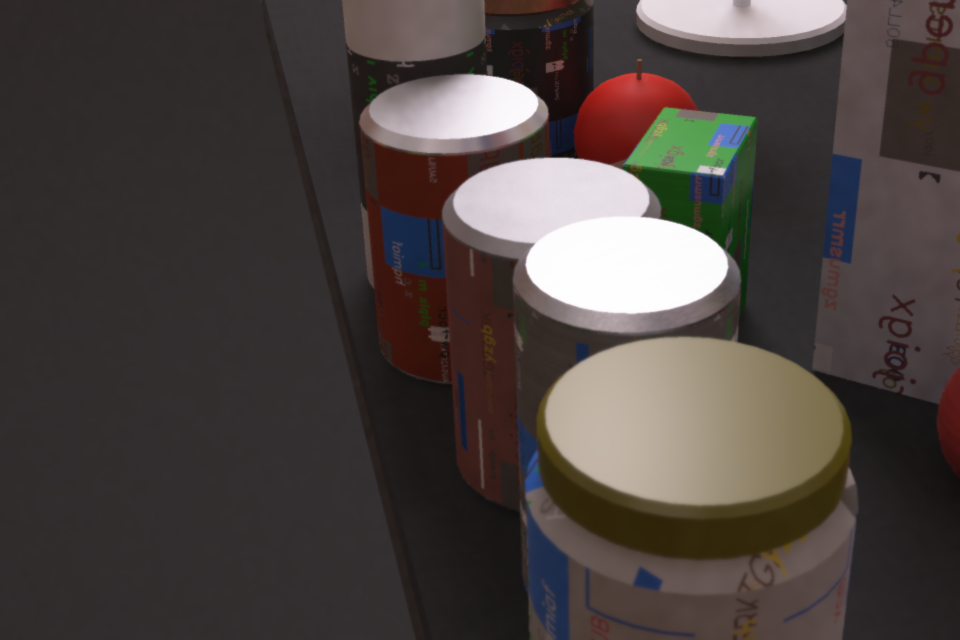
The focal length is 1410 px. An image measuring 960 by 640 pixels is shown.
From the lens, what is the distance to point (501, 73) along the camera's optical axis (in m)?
0.72

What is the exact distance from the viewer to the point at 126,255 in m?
2.53

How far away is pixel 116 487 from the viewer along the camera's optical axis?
6.352 ft

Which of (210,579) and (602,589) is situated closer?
(602,589)

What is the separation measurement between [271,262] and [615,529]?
2.22m

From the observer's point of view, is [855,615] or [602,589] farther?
[855,615]

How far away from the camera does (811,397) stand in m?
0.33

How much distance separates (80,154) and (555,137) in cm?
236.9

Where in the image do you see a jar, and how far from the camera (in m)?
(689,498), 0.296 m

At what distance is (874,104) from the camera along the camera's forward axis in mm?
510

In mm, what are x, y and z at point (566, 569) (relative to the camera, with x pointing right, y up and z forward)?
(19, -56, 315)

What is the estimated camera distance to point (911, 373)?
553 millimetres

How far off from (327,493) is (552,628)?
159.9 cm

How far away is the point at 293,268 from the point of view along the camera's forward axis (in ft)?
8.08

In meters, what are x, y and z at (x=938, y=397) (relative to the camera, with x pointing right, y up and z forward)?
(0.179, -0.030, 0.551)

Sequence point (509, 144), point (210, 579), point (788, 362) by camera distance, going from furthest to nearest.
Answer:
point (210, 579)
point (509, 144)
point (788, 362)

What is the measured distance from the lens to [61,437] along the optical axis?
204.5 cm

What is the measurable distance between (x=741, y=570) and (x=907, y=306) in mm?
269
